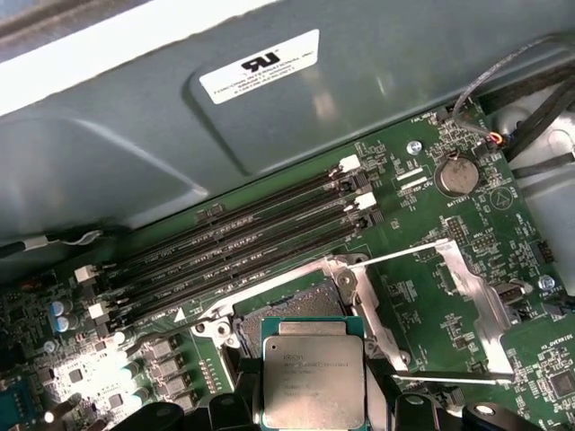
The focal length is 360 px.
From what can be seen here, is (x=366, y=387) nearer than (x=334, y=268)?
Yes

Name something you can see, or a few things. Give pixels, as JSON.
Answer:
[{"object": "square window", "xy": [475, 297]}]

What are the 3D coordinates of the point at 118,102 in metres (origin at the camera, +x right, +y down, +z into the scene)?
(-0.037, -0.026, 0.078)

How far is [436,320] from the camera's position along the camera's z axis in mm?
190

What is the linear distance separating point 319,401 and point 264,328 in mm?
35

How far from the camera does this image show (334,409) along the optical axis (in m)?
0.14

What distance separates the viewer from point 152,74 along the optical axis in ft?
0.24

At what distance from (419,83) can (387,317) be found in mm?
118

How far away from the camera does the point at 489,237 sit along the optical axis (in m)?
0.19

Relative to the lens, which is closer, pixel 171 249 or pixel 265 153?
pixel 265 153

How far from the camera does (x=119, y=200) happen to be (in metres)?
0.15

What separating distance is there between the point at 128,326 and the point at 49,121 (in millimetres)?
145

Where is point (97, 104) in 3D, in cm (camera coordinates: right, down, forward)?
(-4.1, -2.5, 7.5)

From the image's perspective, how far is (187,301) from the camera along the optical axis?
7.67 inches

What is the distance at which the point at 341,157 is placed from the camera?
0.20 metres

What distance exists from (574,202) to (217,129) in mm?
212

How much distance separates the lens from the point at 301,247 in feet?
0.63

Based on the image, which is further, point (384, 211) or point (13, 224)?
point (384, 211)
